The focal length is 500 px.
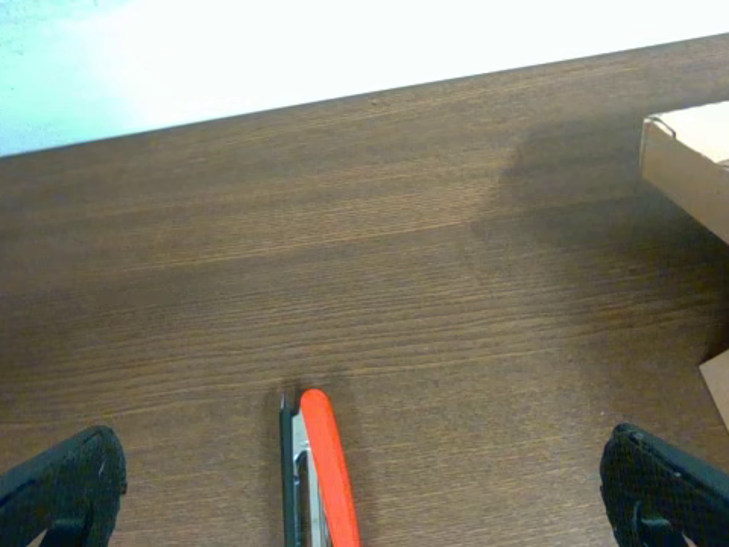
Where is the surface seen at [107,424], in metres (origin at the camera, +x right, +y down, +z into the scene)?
(-0.172, 0.101, 0.328)

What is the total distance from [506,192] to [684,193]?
0.125 metres

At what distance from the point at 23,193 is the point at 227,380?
0.271m

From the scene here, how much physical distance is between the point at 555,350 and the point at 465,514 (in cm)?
11.6

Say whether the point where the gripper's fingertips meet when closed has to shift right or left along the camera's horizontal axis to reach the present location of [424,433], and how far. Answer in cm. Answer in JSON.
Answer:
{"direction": "right", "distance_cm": 3.8}

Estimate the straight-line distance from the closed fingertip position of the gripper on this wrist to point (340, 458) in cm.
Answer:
20.3

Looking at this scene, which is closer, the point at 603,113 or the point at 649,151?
the point at 649,151

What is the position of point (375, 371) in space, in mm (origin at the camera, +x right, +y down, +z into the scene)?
(8, 64, 324)

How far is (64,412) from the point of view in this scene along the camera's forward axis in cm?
33.5

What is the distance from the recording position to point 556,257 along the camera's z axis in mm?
346

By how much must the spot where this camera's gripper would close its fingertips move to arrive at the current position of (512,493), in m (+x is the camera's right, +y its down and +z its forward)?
(0.086, 0.093, 0.187)

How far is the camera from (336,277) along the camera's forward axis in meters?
0.359

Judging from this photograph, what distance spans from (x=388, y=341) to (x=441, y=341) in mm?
35

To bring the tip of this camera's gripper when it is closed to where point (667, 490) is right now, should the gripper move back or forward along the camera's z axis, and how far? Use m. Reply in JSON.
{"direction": "back", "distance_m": 0.020}

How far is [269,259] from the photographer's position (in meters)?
0.372

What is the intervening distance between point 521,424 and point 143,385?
251mm

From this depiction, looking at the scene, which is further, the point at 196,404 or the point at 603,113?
the point at 603,113

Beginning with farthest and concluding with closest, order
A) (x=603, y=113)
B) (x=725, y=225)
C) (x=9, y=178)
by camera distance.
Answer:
(x=9, y=178) → (x=603, y=113) → (x=725, y=225)

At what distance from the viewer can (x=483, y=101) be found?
1.377 feet

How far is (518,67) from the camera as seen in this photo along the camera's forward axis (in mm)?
434

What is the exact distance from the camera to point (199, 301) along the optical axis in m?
0.362

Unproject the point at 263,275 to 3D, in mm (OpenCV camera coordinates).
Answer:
(-75, 2, 366)

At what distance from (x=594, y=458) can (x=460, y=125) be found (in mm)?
268

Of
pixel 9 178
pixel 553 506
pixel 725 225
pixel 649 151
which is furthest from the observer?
pixel 9 178

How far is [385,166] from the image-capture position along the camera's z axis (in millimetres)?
400

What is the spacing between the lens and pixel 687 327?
31.4 cm

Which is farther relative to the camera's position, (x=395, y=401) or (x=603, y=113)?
(x=603, y=113)
